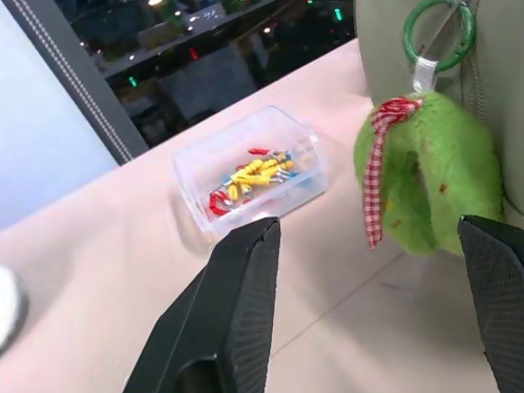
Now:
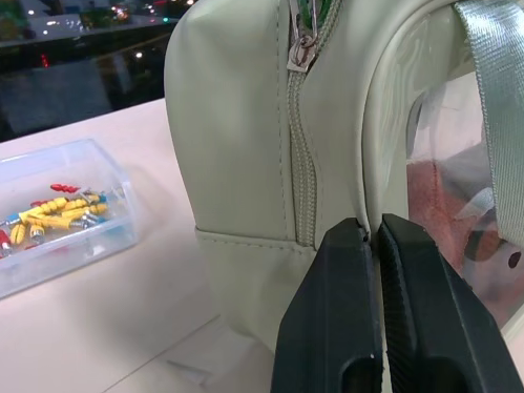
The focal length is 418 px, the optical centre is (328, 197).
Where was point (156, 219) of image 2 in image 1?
[337, 167]
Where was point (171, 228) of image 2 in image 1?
[353, 173]
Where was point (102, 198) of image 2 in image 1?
[287, 156]
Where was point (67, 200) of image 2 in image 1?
[262, 161]
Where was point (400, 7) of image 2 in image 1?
out of view
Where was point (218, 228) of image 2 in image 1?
hidden
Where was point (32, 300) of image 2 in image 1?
hidden
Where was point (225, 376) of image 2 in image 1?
[438, 287]
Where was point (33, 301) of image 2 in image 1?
hidden
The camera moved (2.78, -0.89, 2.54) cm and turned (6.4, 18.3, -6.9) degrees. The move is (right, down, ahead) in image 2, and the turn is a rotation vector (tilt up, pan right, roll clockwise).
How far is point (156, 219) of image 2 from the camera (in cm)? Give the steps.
In image 1: (337, 167)
Lens distortion: small
With the camera's turn undone = (337, 167) rotated by (-6.4, -18.3, 6.9) degrees = (201, 207)
Disparity in x = 201 - 156 = 45 px
Pixels from centre = 201 - 328 = -127 px
Depth = (focal length × move right - pixels from centre × move ahead) / disparity = (418 × 2.78 - (-127) × 2.54) / 45 = (1162.04 - (-322.58)) / 45 = 1484.62 / 45 = 33.0 cm
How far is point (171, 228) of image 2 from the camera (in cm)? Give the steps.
In image 1: (353, 173)
Lens distortion: small
With the camera's turn undone = (353, 173) rotated by (-6.4, -18.3, 6.9) degrees = (217, 215)
Disparity in x = 217 - 171 = 46 px
Pixels from centre = 217 - 328 = -111 px
Depth = (focal length × move right - pixels from centre × move ahead) / disparity = (418 × 2.78 - (-111) × 2.54) / 46 = (1162.04 - (-281.94)) / 46 = 1443.98 / 46 = 31.4 cm
